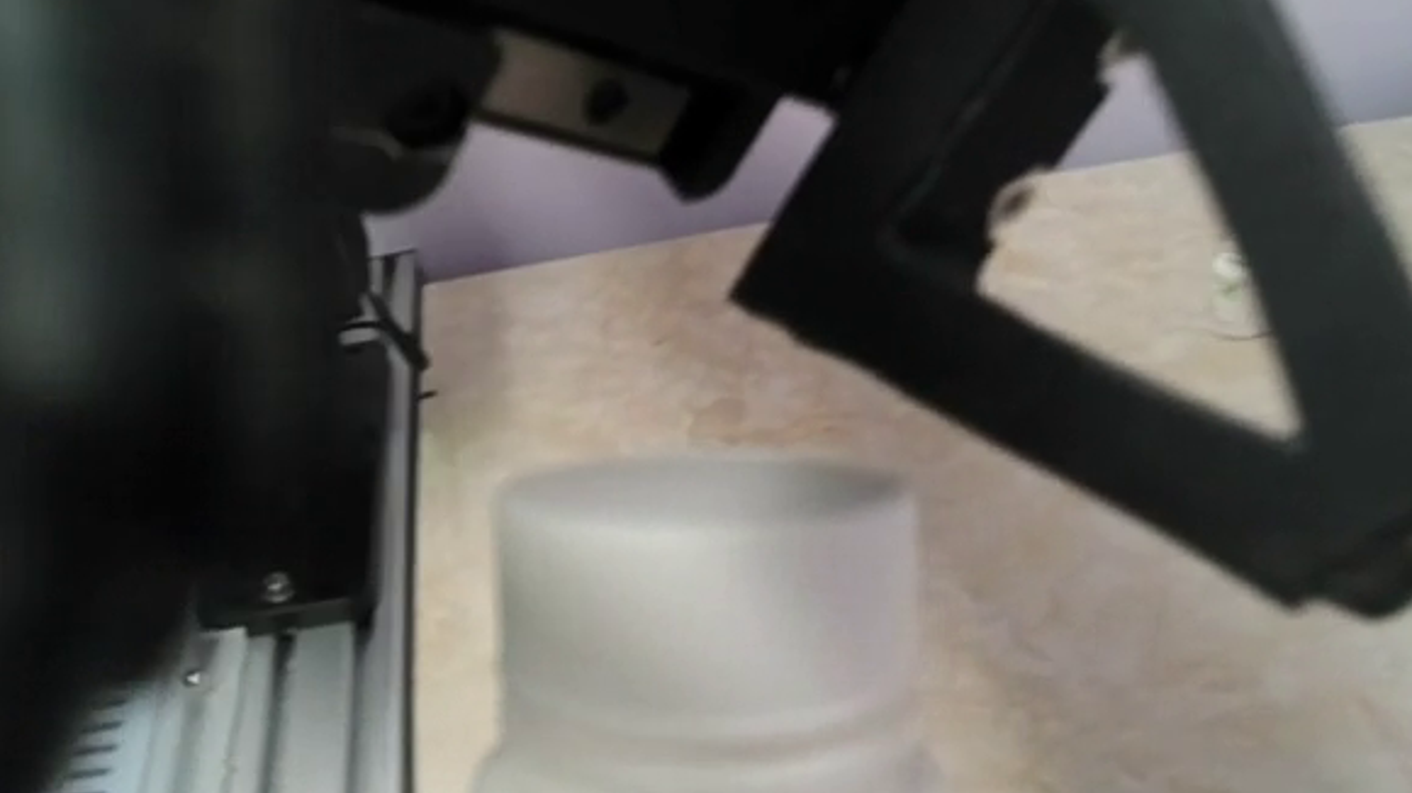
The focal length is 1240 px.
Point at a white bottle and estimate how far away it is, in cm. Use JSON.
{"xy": [709, 755], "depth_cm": 6.9}
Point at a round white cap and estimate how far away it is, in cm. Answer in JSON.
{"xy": [692, 597], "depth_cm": 7.0}
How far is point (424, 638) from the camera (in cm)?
43.4
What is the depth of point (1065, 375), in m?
0.104
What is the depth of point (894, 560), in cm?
7.6
